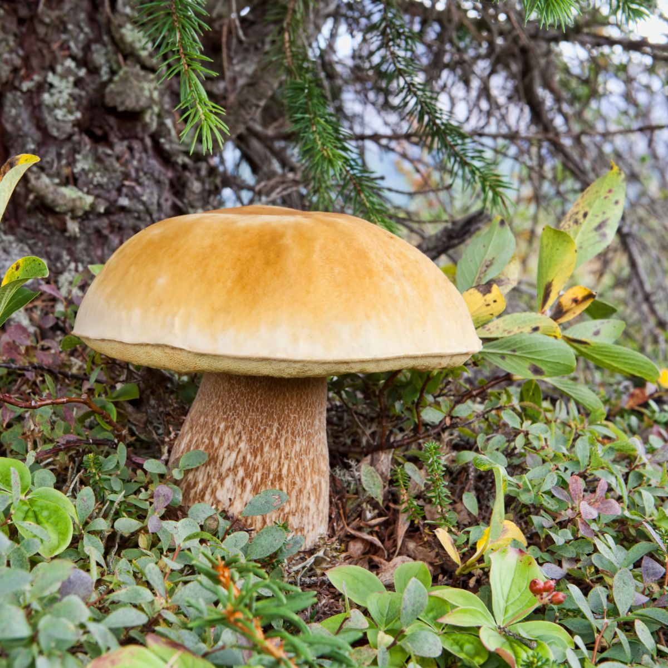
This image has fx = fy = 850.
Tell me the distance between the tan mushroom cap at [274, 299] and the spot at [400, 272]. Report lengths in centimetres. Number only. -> 5.2
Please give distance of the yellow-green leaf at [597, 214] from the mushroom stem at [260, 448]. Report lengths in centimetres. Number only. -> 18.8
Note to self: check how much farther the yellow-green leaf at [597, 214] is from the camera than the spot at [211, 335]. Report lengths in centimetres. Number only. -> 10.8
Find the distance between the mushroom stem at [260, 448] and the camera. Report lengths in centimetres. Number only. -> 34.1
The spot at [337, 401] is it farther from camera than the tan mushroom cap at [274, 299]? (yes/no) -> yes
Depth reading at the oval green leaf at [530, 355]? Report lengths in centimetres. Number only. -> 36.0
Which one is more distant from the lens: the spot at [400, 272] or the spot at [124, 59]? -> spot at [124, 59]
